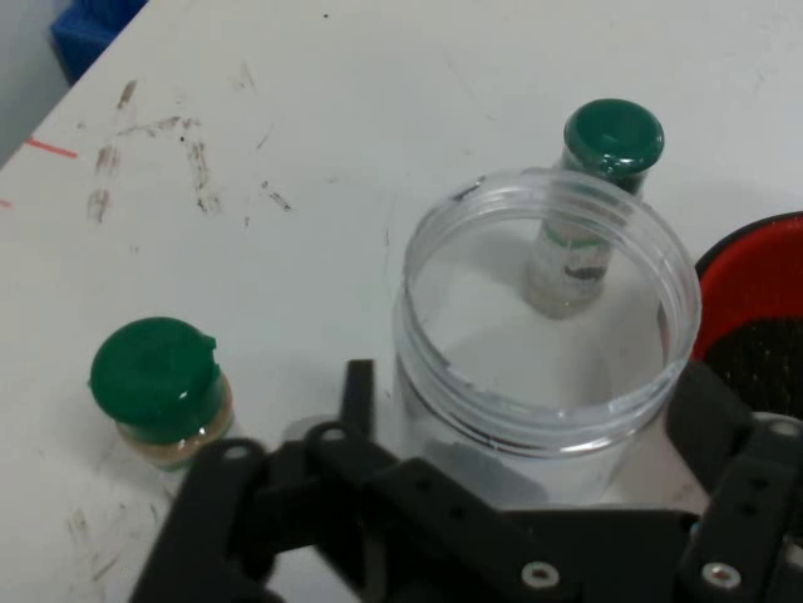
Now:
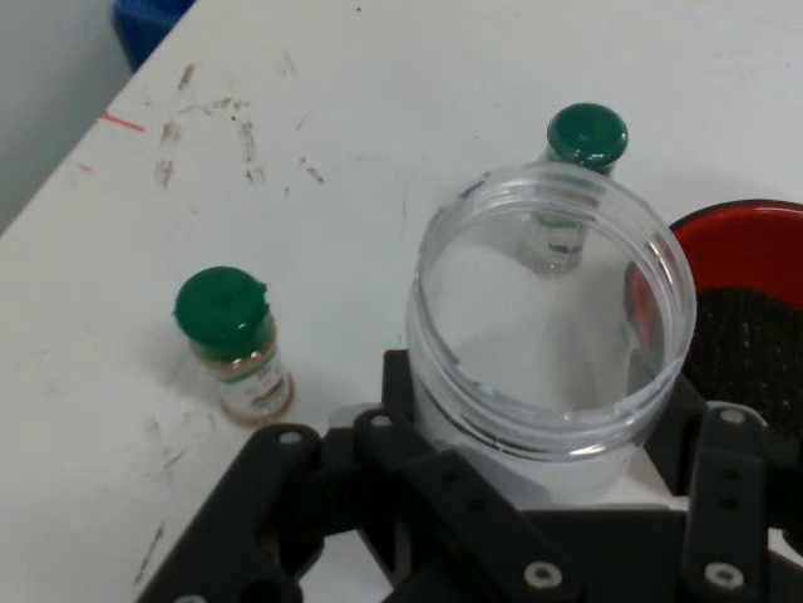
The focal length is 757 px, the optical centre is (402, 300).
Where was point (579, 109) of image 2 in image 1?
[602, 105]
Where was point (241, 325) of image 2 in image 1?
[182, 395]
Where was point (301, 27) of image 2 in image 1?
[260, 35]
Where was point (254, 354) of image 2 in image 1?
[202, 431]
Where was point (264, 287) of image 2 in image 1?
[212, 342]
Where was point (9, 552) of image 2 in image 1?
out of view
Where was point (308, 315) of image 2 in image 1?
[275, 371]
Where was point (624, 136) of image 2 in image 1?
[659, 139]
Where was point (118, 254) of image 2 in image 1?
[40, 304]
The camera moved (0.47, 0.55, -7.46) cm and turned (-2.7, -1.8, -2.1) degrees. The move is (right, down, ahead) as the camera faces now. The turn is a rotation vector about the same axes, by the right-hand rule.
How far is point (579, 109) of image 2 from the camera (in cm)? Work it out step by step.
Same point in image 1: (602, 105)
Lens distortion: small
Without the rotation = (602, 105) rotated by (2.7, 1.8, 2.1) degrees = (638, 73)
Parallax in x = 638 - 579 = 59 px
Pixels from centre = 638 - 402 = 236 px
Depth = (focal length × move right - pixels from centre × move ahead) / parallax = (757 × 0.47 - 236 × (-7.46)) / 59 = (355.79 - (-1760.56)) / 59 = 2116.35 / 59 = 35.9 cm
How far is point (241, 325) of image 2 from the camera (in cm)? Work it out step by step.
Same point in image 1: (182, 395)
Lens distortion: small
Without the rotation = (182, 395) rotated by (2.7, 1.8, 2.1) degrees = (206, 351)
Parallax in x = 206 - 241 = -35 px
Pixels from centre = 206 - 402 = -196 px
Depth = (focal length × move right - pixels from centre × move ahead) / parallax = (757 × 0.47 - (-196) × (-7.46)) / (-35) = (355.79 - 1462.16) / (-35) = -1106.37 / (-35) = 31.6 cm
